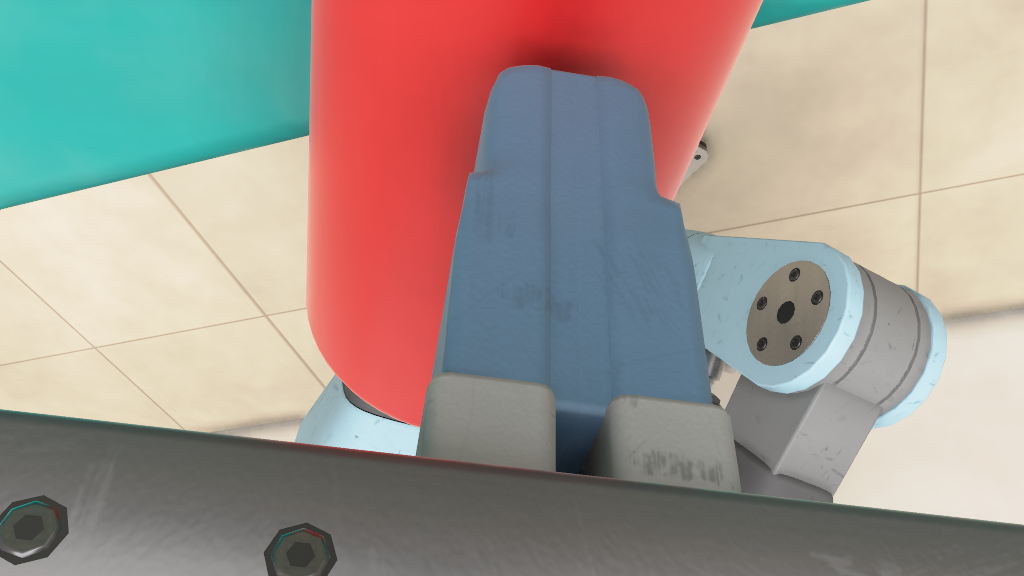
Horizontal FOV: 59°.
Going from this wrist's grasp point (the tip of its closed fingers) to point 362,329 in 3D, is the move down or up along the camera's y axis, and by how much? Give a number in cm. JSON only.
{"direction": "down", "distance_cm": 2.4}

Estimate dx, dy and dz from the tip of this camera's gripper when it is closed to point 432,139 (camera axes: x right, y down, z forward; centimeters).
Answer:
(-1.7, -0.7, 0.7)

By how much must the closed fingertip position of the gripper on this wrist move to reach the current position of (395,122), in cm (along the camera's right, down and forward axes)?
(-2.3, -1.0, 0.8)

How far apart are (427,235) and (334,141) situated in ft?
0.075

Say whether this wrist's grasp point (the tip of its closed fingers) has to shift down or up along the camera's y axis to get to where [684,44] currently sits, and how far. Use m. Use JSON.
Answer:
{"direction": "up", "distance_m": 0.018}

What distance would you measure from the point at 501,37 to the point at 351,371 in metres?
0.095

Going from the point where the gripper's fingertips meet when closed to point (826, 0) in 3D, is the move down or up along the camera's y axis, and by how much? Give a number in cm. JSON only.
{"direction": "up", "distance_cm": 4.7}

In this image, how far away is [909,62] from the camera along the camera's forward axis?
42.68 inches

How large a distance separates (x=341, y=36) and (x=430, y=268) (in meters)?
0.042

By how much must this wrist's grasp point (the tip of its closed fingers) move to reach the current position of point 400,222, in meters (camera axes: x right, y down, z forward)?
(-0.024, 0.005, 0.023)

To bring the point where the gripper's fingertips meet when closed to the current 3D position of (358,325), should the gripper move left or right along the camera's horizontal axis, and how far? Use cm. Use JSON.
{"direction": "left", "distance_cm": 3.6}

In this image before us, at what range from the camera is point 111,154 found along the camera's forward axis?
0.237m

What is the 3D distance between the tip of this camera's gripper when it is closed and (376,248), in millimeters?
43

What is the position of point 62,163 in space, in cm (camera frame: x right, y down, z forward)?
(-11.9, -3.3, 24.0)

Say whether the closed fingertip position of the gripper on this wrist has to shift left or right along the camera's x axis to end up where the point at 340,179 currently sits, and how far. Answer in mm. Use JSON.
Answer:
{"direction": "left", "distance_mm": 35}

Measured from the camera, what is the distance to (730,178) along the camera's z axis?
1.234 meters

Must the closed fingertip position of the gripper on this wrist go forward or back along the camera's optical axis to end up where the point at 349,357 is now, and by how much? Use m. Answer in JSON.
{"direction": "forward", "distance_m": 0.061}

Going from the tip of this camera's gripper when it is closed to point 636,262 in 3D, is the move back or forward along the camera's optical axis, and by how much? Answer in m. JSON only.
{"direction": "back", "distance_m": 0.036}

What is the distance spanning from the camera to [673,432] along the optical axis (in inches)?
3.14

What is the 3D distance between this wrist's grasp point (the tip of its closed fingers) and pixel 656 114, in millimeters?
21
